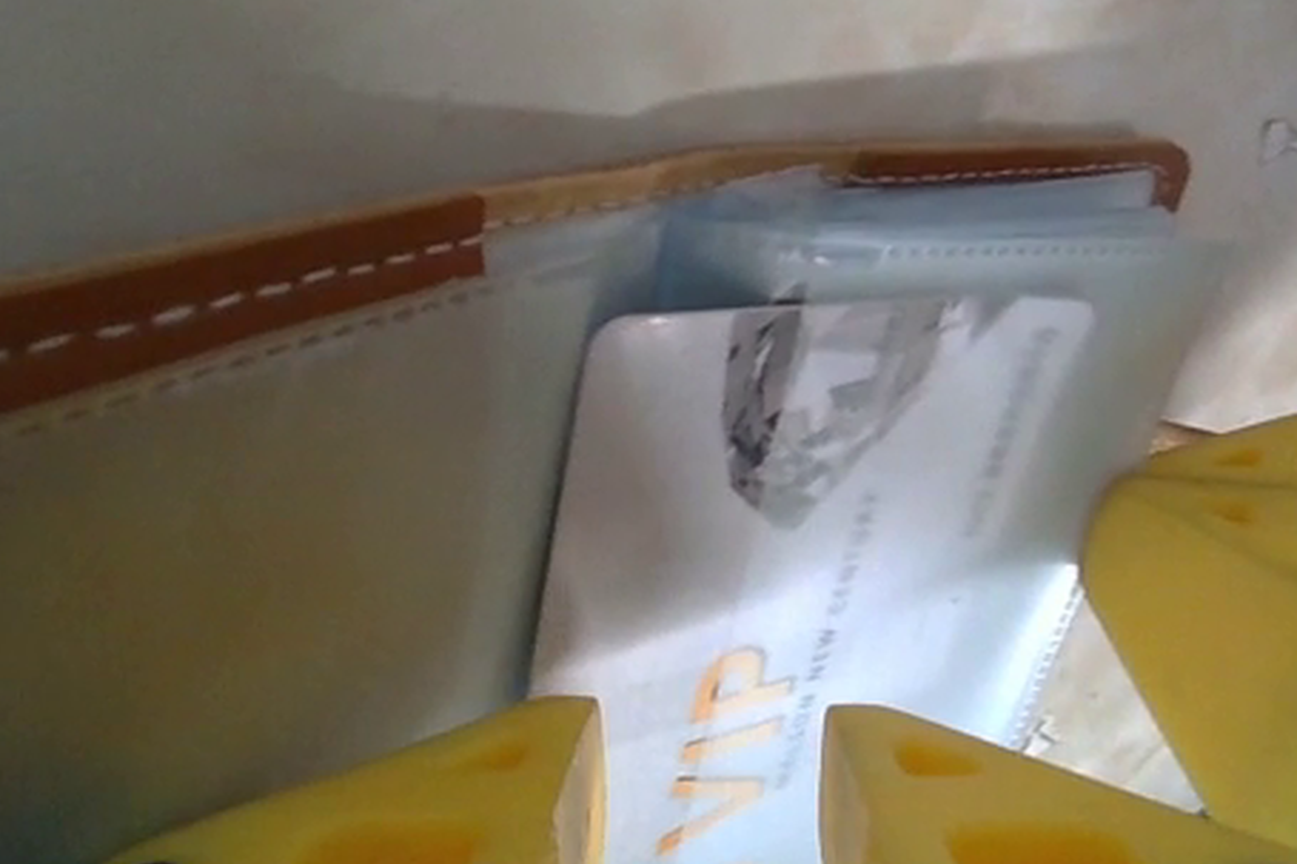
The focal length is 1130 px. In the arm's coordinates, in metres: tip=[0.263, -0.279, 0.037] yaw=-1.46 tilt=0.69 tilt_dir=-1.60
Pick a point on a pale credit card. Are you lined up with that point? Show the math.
Pale credit card: pixel (791, 477)
Where the gripper would land if lowered straight down: (641, 681)
Gap right in the image ≈ 0.016 m
Gap up in the image ≈ 0.016 m
Image right, in the arm's axes = (cos(yaw), sin(yaw)) = (cos(-1.46), sin(-1.46)) = (0.111, -0.994)
Image up, in the arm's axes = (-sin(yaw), cos(yaw)) = (0.994, 0.111)
Move = gap right · image right + gap up · image up = 0.016 · (0.111, -0.994) + 0.016 · (0.994, 0.111) = (0.018, -0.014) m
Target = tip + move = (0.263, -0.279) + (0.018, -0.014) = (0.281, -0.293) m
Distance to move = √(0.018² + (-0.014)²) = 0.023 m
Lined up (within 0.02 m)? 0.023 ≥ 0.02, so no
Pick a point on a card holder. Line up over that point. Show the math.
Card holder: pixel (183, 523)
Where the gripper would land if lowered straight down: (641, 681)
Gap right in the image ≈ -0.030 m
Gap up in the image ≈ 0.028 m
Image right, in the arm's axes = (cos(yaw), sin(yaw)) = (cos(-1.46), sin(-1.46)) = (0.111, -0.994)
Image up, in the arm's axes = (-sin(yaw), cos(yaw)) = (0.994, 0.111)
Move = gap right · image right + gap up · image up = -0.030 · (0.111, -0.994) + 0.028 · (0.994, 0.111) = (0.025, 0.033) m
Target = tip + move = (0.263, -0.279) + (0.025, 0.033) = (0.288, -0.246) m
Distance to move = √(0.025² + 0.033²) = 0.041 m
Lined up already (within 0.02 m)? 0.041 ≥ 0.02, so no
